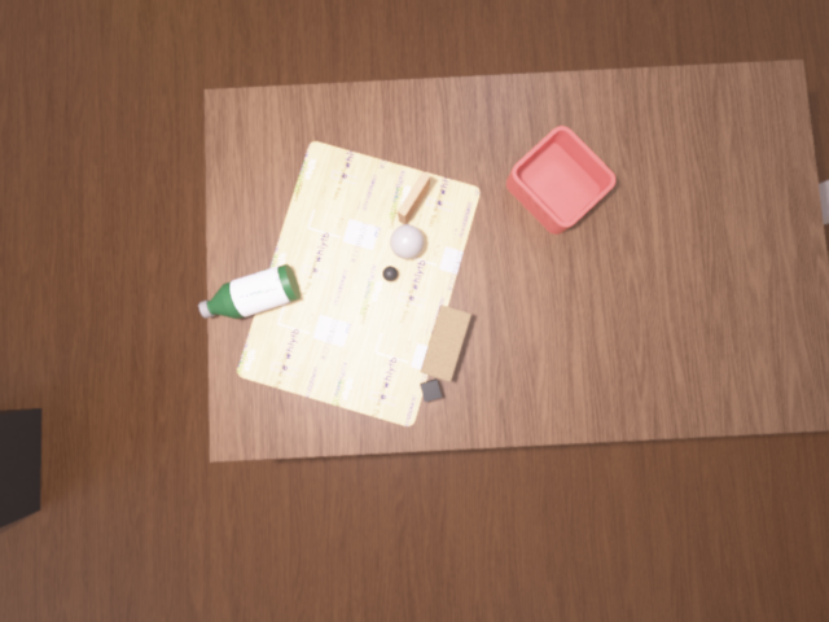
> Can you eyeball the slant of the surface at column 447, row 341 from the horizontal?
0 deg
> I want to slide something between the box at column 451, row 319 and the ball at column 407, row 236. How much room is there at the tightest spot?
4 in
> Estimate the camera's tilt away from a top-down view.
4 deg
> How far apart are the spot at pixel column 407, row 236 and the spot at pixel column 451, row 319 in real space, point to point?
6 in
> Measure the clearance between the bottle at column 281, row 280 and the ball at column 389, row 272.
6 in
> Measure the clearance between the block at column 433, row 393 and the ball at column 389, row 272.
8 in
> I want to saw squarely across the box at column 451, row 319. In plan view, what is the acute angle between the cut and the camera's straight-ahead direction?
72 deg
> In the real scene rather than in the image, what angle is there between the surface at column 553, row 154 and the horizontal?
0 deg
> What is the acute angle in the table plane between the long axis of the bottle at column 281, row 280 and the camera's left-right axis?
18 deg
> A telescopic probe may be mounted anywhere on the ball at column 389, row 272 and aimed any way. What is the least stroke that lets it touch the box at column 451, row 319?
4 in
